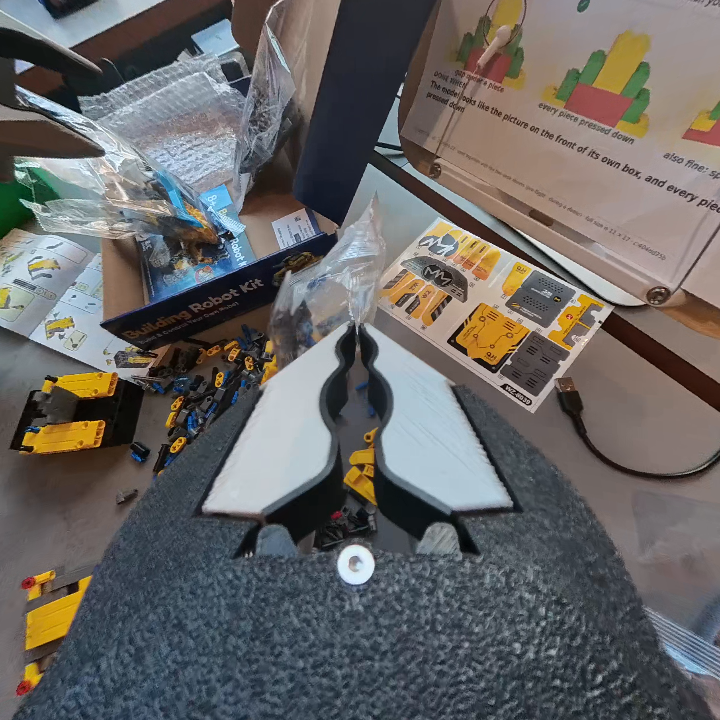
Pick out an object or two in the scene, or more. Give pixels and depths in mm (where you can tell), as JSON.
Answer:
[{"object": "cable", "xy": [572, 405]}, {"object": "sticker sheet", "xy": [494, 308], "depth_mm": 303}, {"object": "upright instruction board", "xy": [597, 101], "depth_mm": 204}]

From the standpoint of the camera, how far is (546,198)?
0.781 ft

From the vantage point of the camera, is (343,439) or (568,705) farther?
(343,439)

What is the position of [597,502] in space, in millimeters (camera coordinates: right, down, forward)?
(169, 101, 230)

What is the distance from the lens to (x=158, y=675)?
0.04 metres

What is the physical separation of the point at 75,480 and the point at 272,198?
368mm

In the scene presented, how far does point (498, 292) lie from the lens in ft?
1.01

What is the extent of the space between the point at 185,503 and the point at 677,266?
0.936ft

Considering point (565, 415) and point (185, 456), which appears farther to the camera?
point (565, 415)

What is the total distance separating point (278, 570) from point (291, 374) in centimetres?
6.0

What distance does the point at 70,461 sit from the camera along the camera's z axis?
306mm

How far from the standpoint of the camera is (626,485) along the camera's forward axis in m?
0.23

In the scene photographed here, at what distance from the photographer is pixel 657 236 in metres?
0.20

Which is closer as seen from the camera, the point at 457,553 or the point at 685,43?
the point at 457,553

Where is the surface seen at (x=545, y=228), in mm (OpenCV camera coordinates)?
(136, -97, 236)

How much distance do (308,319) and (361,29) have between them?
0.17m

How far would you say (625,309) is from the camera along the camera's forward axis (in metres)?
0.28

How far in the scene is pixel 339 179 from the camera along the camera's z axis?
254 millimetres
